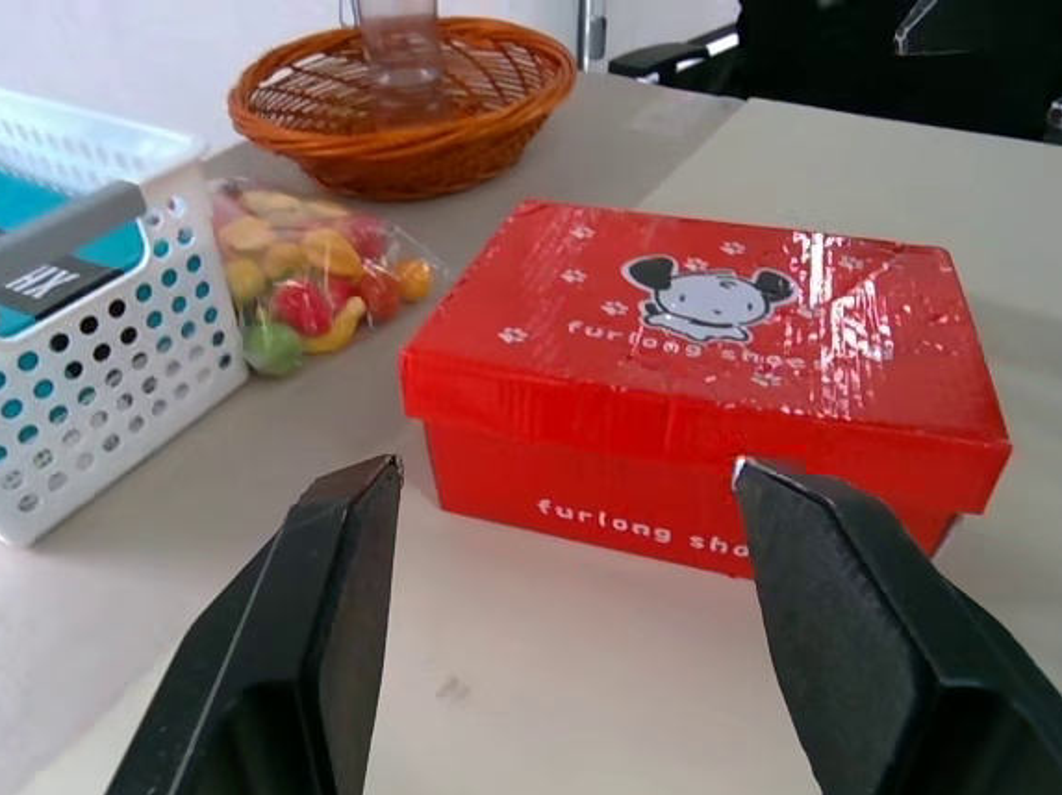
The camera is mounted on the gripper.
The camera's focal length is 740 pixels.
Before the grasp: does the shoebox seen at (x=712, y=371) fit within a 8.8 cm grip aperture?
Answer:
no
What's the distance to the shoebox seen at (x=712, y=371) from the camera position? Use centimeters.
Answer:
25.5
